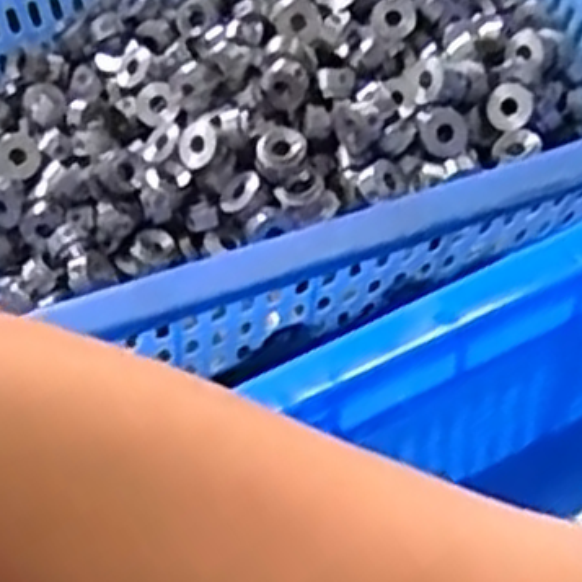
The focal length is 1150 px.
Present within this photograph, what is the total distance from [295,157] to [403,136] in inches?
1.86

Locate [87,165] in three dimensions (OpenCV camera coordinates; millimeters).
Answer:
(-89, -55, 499)

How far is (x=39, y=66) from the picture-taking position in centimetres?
54.8

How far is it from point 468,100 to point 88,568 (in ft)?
0.997

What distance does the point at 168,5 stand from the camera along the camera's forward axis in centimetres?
55.3

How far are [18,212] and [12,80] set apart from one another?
0.273 feet

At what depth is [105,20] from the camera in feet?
1.778

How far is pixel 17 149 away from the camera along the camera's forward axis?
1.649 ft

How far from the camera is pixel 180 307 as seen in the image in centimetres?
37.3

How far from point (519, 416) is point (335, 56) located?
179 millimetres

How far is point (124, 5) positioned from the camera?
54.5 centimetres

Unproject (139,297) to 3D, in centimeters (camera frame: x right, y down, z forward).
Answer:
(-4.9, 0.2, 37.1)

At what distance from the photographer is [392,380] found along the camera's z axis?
1.198 ft

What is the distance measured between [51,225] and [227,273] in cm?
14.4

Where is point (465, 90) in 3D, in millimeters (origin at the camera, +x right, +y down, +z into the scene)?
(74, -86, 495)

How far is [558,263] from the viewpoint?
0.377 m

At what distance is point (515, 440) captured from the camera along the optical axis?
43.7cm
